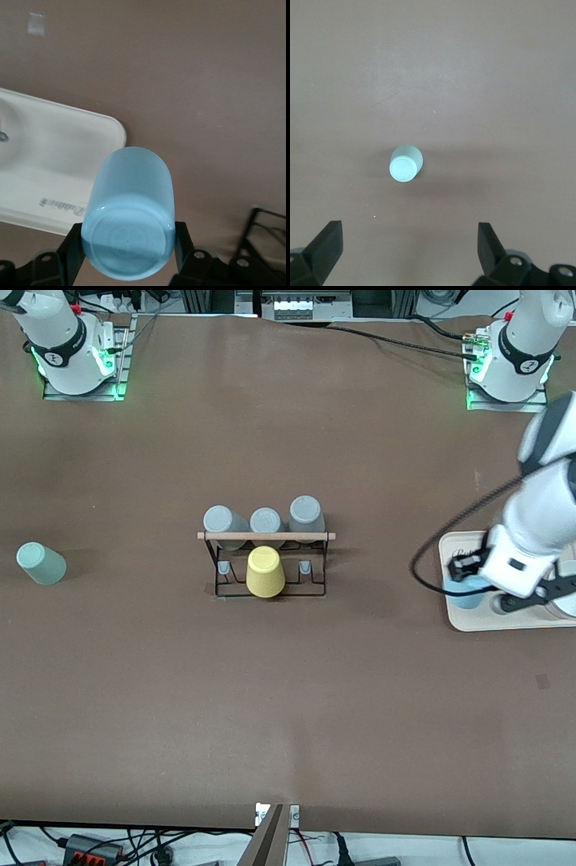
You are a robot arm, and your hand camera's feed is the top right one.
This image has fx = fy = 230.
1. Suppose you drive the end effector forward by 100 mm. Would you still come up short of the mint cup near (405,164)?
Yep.
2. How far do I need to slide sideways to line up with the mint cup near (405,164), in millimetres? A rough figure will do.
32 to the left
